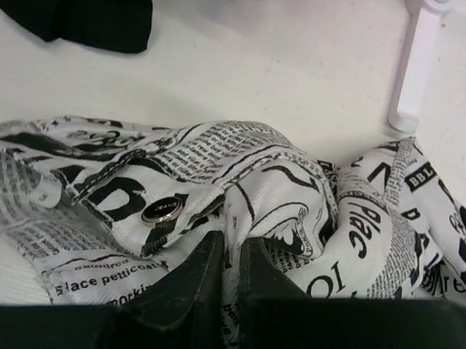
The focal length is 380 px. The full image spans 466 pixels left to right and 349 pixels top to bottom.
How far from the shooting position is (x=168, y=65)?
0.418 meters

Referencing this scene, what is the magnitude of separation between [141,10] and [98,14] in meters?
0.041

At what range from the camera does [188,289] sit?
0.288ft

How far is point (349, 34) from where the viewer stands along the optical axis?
0.470m

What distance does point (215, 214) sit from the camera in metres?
0.149

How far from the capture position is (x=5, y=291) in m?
0.355

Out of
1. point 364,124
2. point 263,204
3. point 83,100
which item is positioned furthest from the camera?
point 364,124

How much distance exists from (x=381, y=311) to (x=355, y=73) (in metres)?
0.473

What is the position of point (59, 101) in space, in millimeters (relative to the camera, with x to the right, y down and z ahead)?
(-173, -73, 390)

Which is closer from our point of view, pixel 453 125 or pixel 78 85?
pixel 78 85

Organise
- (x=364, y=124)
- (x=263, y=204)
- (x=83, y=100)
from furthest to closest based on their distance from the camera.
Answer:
(x=364, y=124), (x=83, y=100), (x=263, y=204)

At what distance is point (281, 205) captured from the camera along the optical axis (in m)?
0.147

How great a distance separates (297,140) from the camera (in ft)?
1.429

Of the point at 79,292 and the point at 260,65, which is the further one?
the point at 260,65

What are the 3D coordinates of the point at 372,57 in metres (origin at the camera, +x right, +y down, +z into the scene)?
(0.173, -0.145, 0.472)

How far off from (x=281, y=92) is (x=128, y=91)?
0.168 m

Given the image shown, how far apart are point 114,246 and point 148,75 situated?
28.8 centimetres

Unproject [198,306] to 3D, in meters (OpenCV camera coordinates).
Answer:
(-0.007, 0.028, 0.079)

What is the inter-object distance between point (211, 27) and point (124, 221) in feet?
1.098

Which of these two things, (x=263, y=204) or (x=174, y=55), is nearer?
(x=263, y=204)

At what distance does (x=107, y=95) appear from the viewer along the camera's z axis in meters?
0.400

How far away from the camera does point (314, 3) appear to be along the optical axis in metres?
0.466

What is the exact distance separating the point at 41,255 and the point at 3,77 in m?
0.294
